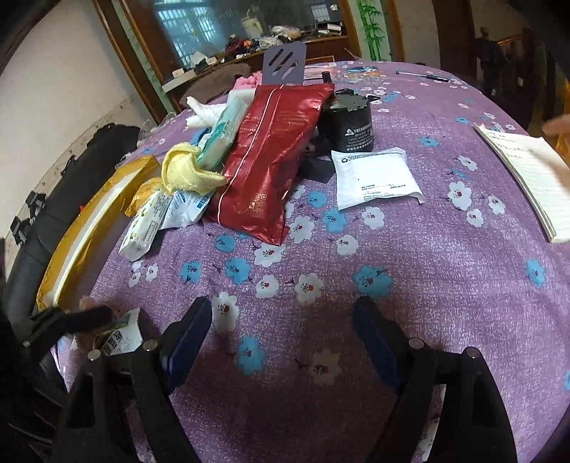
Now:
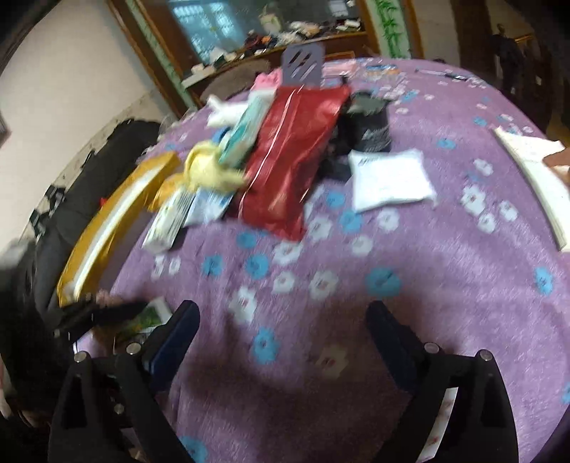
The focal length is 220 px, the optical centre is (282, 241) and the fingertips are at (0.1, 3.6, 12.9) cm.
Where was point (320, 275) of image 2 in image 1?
[305, 277]
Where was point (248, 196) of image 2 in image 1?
[226, 198]
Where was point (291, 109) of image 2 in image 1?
[271, 107]
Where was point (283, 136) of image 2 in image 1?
[262, 135]
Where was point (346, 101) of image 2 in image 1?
[328, 99]
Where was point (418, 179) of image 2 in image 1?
[403, 176]
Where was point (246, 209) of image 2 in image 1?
[224, 211]
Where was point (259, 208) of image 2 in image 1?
[238, 210]
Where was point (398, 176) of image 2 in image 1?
[382, 173]
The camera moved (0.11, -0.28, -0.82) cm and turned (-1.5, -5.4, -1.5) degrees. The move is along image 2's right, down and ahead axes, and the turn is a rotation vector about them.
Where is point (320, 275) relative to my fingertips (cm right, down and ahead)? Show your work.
In image 1: (305, 277)
Lens distortion: small
Corrected for the turn = (305, 277) rotated by (1.5, 5.4, 1.5) degrees = (325, 272)
Parallax in x = 325 - 320 = 5 px, too small to triangulate
Depth by eye ≈ 14.4 cm
Right of the camera = (x - centre x) × depth / focal length = (320 - 282) × 14.4 / 220 = 2.5 cm
Down from the camera = (y - centre y) × depth / focal length = (275 - 241) × 14.4 / 220 = 2.2 cm
Offset = (right, down, depth) - fingertips = (2.5, 2.2, 14.4) - (0.1, 3.6, 12.9) = (2.4, -1.4, 1.5) cm
Between the fingers? no
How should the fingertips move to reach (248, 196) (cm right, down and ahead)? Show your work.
In image 1: (226, 198)
Lens distortion: small
Corrected for the turn = (226, 198) rotated by (1.5, 5.4, 1.5) degrees = (249, 192)
Parallax in y = 192 - 196 = -4 px, too small to triangulate
Depth by eye ≈ 17.4 cm
Right of the camera = (x - centre x) × depth / focal length = (248 - 282) × 17.4 / 220 = -2.7 cm
Down from the camera = (y - centre y) × depth / focal length = (196 - 241) × 17.4 / 220 = -3.6 cm
Offset = (right, down, depth) - fingertips = (-2.7, -3.6, 17.4) - (0.1, 3.6, 12.9) = (-2.8, -7.2, 4.5) cm
Between the fingers? no
